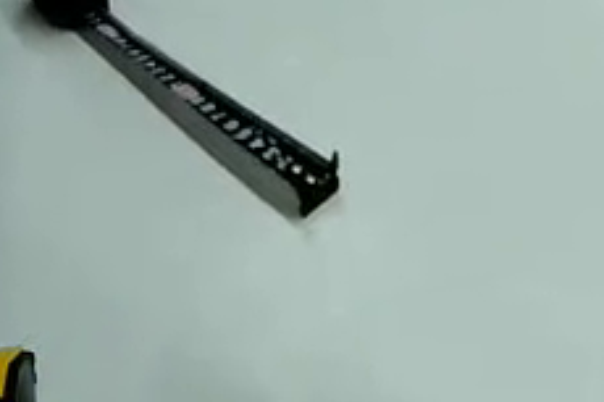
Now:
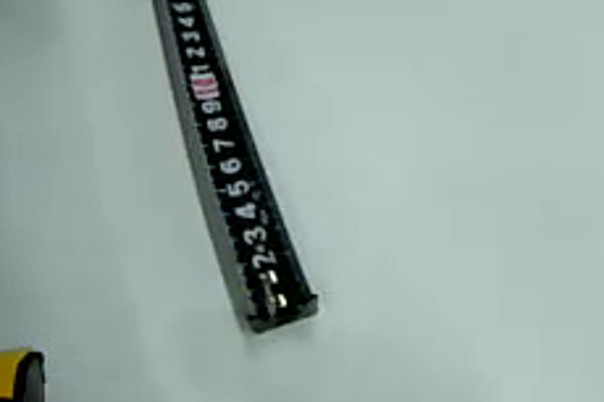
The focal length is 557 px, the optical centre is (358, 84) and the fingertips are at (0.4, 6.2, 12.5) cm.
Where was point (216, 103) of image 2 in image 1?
[201, 98]
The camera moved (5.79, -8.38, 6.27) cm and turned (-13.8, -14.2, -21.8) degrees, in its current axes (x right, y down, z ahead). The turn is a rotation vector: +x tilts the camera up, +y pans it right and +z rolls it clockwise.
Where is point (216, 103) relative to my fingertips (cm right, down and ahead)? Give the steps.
Match in image 1: (201, 98)
Lens distortion: small
With the camera's turn undone = (201, 98) rotated by (13.8, 14.2, 21.8) degrees = (369, -67)
Parallax in y = -67 - 103 = -170 px
Pixels from centre = -67 - 84 = -151 px
Depth = (focal length * move down - pixels from centre * move ahead) / parallax = (557 * (-8.38) - (-151) * 6.27) / (-170) = (-4667.66 - (-946.77)) / (-170) = -3720.89 / (-170) = 21.9 cm
Right of the camera = (x - centre x) * depth / focal length = (216 - 358) * 21.9 / 557 = -5.6 cm
Down from the camera = (y - centre y) * depth / focal length = (103 - 84) * 21.9 / 557 = 0.7 cm
From the fingertips = (right, down, depth) - fingertips = (-5.6, 0.7, 21.9) - (0.4, 6.2, 12.5) = (-6.0, -5.5, 9.4) cm
Between the fingers? no
